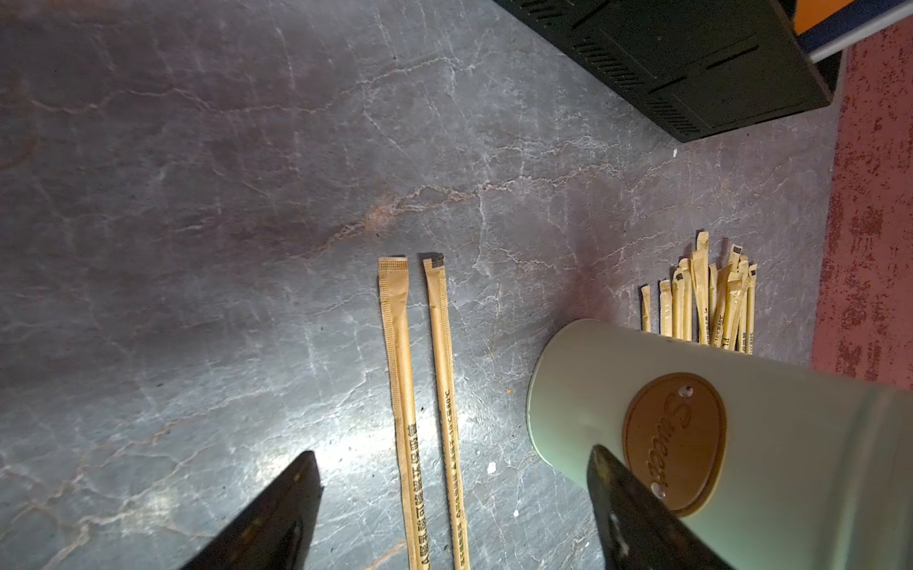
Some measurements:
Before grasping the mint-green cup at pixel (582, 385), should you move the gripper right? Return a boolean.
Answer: true
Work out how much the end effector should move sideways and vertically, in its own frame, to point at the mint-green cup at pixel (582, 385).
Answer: 76 mm right, then 46 mm down
